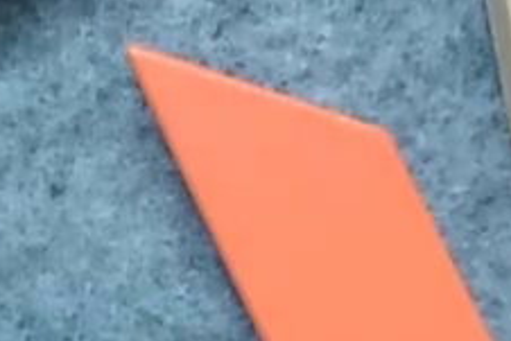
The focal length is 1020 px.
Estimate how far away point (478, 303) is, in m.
0.131
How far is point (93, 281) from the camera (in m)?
0.133
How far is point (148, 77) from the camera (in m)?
0.124
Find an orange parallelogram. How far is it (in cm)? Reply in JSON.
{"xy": [344, 260], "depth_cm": 12.3}
